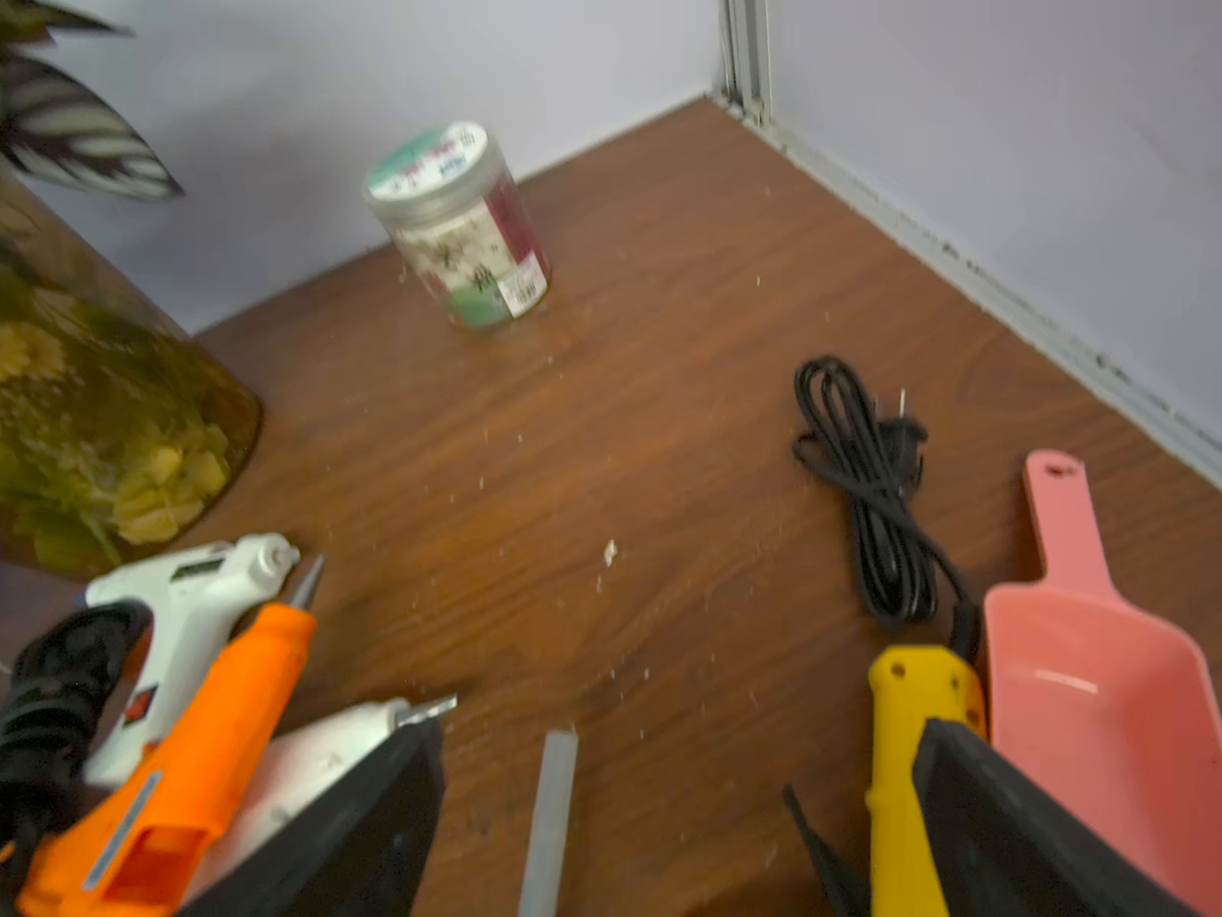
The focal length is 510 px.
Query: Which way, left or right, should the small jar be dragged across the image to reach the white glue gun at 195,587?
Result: Left
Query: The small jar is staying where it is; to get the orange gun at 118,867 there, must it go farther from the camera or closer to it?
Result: Farther
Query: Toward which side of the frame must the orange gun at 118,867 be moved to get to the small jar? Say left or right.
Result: Right
